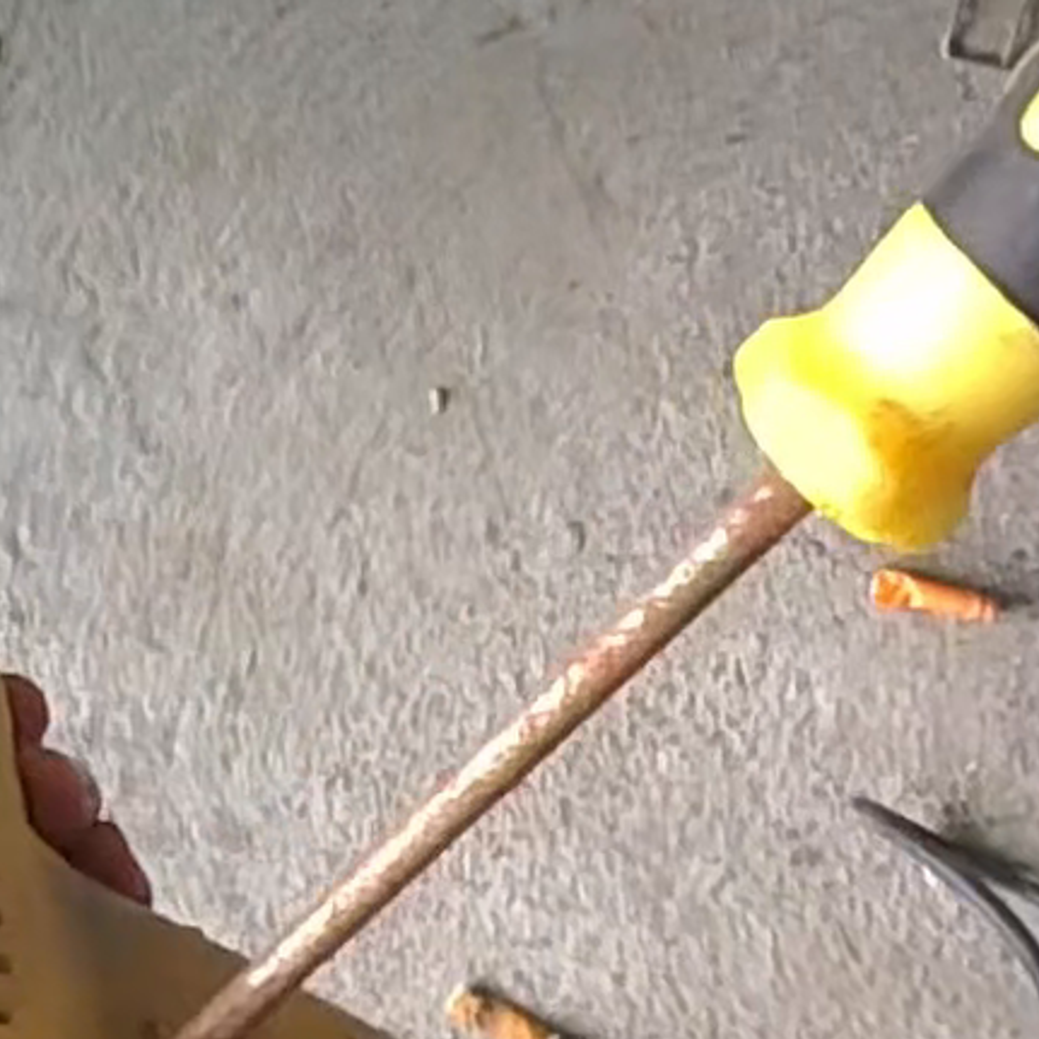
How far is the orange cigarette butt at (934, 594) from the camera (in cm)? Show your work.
Endpoints: (869, 587), (999, 605)
Real span: about 3.8 cm
Apparent span = sqrt((999 - 869)^2 + (605 - 587)^2) = 131 px
Focal length: about 1630 px
Depth = focal length * real span / apparent span = 1630 * 3.8 / 131 = 47.3 cm
